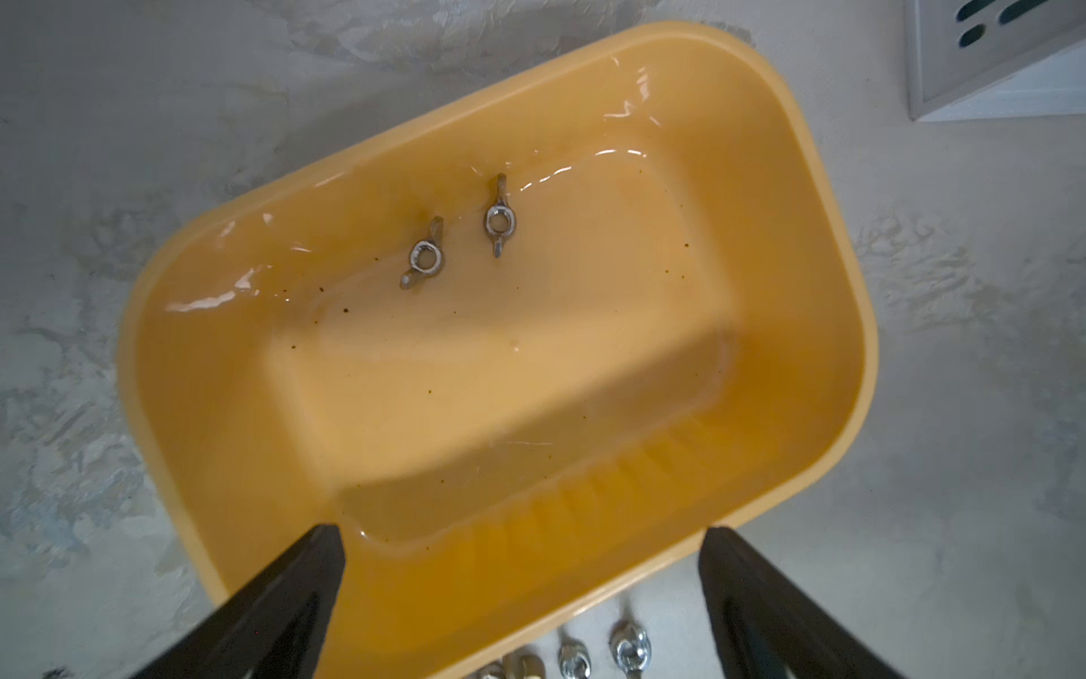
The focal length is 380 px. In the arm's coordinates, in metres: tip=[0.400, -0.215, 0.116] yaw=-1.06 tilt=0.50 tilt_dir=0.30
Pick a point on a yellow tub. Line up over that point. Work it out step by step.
Yellow tub: at (522, 420)
Where the gripper would land: (507, 444)
Gap right in the image ≈ 0.007 m
Gap up in the image ≈ 0.011 m
Image right, in the arm's axes = (cos(yaw), sin(yaw)) = (cos(-1.06), sin(-1.06)) = (0.489, -0.872)
Image up, in the arm's axes = (-sin(yaw), cos(yaw)) = (0.872, 0.489)
Move = gap right × image right + gap up × image up = 0.007 × (0.489, -0.872) + 0.011 × (0.872, 0.489) = (0.013, -0.001) m
Goal = tip + move = (0.400, -0.215) + (0.013, -0.001) = (0.413, -0.216) m
Length of the move = √(0.013² + (-0.001)²) = 0.013 m
Lined up before moving (within 0.02 m)? 0.013 < 0.02, so yes
